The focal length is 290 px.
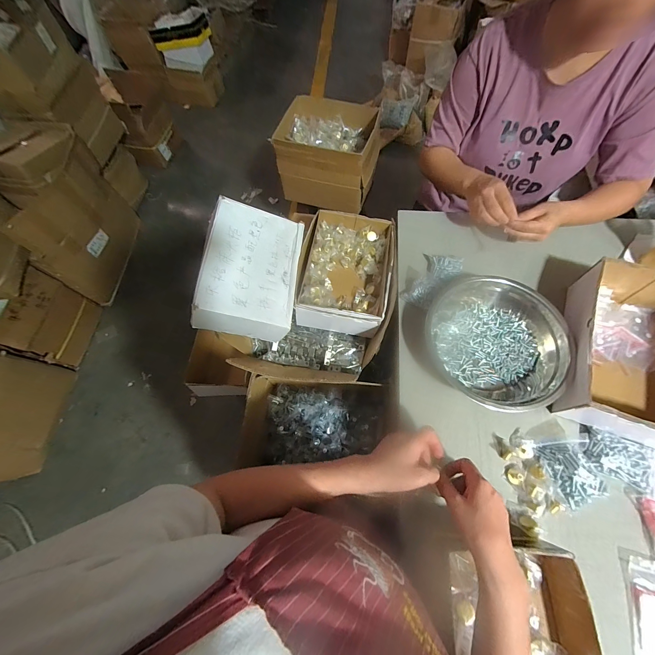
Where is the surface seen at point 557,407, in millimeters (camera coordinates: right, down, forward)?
(401, 138, 498)

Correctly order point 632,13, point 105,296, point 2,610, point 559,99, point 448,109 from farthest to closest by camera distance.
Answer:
point 105,296 → point 448,109 → point 559,99 → point 632,13 → point 2,610

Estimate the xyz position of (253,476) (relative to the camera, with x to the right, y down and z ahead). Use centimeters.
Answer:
(-10.2, 20.5, 39.4)

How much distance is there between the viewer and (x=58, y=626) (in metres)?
0.150

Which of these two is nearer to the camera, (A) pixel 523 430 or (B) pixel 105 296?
(A) pixel 523 430

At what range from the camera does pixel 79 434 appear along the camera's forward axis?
50.54 inches

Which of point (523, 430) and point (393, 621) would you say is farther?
point (523, 430)

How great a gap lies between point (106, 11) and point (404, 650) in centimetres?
287.8

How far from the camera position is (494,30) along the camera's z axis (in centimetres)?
56.0

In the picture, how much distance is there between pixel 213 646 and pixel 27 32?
1824 mm

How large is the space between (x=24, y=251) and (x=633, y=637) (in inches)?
73.73

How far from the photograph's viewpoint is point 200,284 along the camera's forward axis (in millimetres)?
544

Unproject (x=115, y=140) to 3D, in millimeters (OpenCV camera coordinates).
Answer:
(-1081, -953, 1459)

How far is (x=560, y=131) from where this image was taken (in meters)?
0.607

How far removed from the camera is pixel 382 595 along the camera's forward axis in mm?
282

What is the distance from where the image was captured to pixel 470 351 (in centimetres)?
55.9

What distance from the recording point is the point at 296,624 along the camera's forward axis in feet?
0.647

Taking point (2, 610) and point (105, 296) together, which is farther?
point (105, 296)

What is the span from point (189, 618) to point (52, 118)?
1.762m

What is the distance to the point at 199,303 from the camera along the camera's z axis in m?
0.528

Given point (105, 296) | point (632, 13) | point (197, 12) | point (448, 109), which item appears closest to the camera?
point (632, 13)

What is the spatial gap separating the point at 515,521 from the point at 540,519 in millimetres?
48

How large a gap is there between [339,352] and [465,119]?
62.1 centimetres
